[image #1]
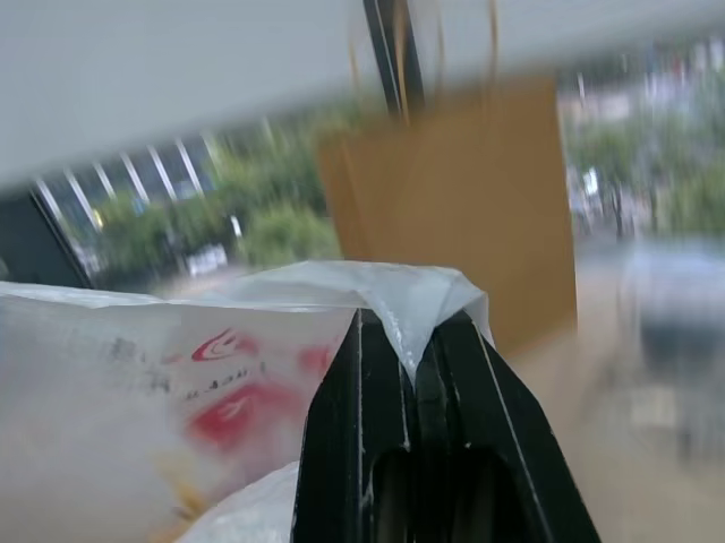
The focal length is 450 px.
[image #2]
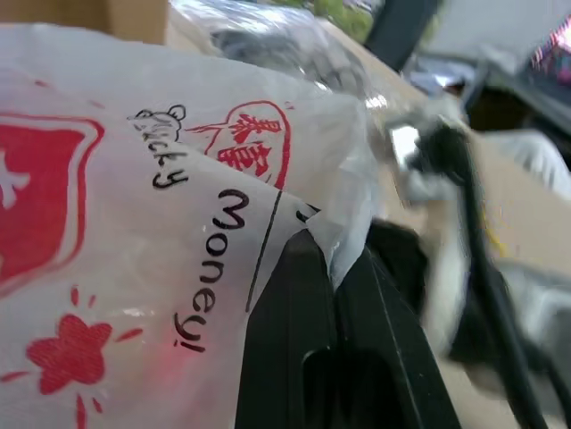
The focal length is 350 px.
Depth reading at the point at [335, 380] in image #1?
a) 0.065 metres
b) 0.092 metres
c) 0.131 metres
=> a
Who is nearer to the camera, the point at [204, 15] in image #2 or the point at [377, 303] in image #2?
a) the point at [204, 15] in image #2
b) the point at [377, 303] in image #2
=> b
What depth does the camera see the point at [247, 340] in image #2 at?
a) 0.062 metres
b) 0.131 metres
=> a
